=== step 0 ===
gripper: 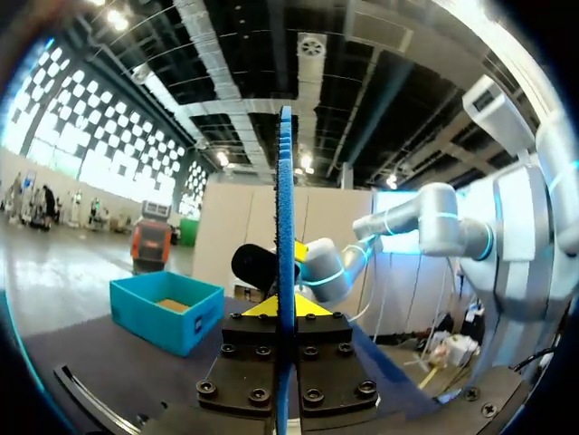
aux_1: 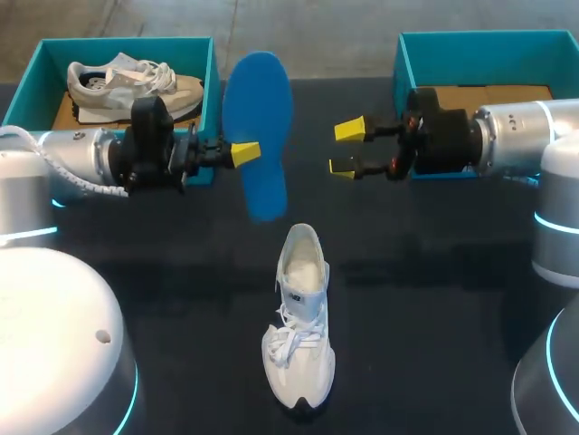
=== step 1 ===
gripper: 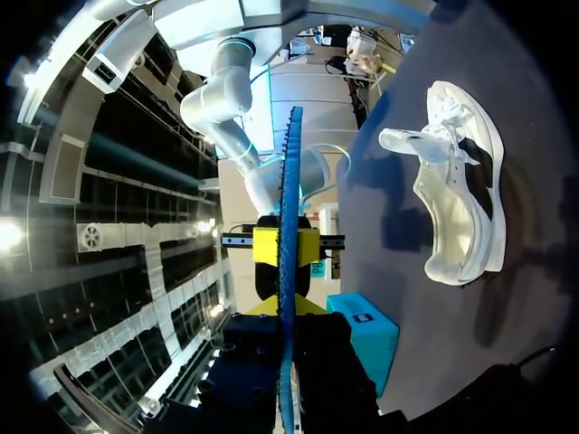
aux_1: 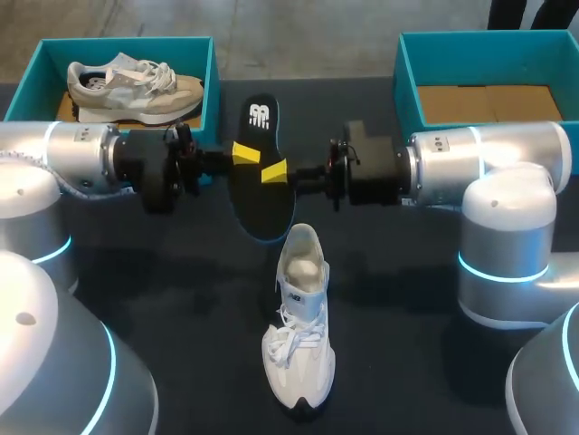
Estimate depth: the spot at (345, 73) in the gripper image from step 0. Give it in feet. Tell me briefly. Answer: Approximately 11.0 ft.
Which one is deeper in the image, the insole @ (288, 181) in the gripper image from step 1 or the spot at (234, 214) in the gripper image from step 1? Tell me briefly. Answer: It would be the spot at (234, 214) in the gripper image from step 1.
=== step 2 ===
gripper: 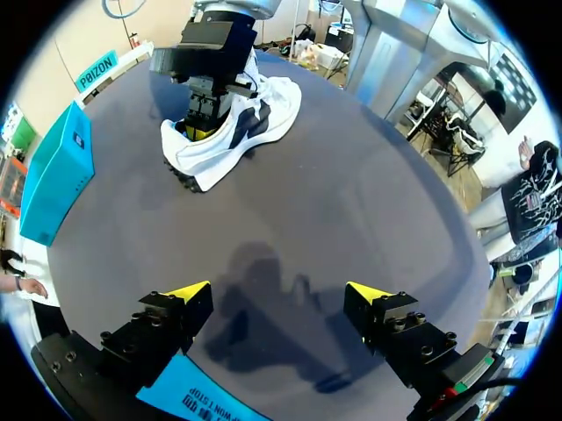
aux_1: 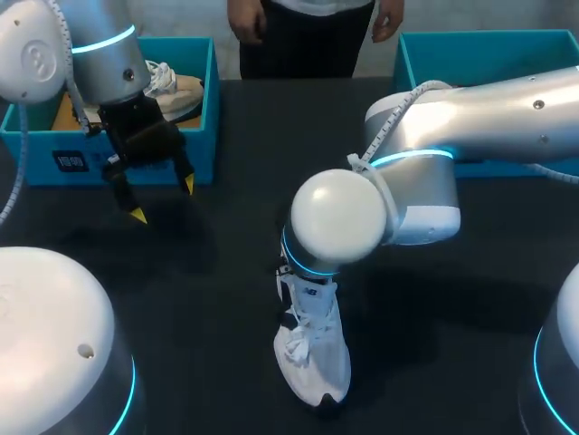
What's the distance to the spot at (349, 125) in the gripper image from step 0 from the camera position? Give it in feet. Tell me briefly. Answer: Roughly 16.2 ft from the viewpoint.
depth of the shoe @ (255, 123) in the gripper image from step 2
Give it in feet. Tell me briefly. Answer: The depth is 0.8 ft.
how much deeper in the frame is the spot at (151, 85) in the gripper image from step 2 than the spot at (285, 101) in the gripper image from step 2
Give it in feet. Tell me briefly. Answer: 0.4 ft more distance.
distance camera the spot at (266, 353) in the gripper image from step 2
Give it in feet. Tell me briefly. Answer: Looks like 0.7 ft.
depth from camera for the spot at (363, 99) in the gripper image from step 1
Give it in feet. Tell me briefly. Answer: Roughly 6.6 ft.
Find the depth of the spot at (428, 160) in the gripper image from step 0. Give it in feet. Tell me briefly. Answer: 15.9 ft.
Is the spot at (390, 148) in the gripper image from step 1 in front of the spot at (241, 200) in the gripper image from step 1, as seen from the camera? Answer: yep
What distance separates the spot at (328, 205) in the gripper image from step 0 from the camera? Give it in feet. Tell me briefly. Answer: Maybe 7.7 ft.
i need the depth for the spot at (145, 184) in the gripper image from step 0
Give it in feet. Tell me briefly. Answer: The camera is 17.7 ft from the spot at (145, 184) in the gripper image from step 0.
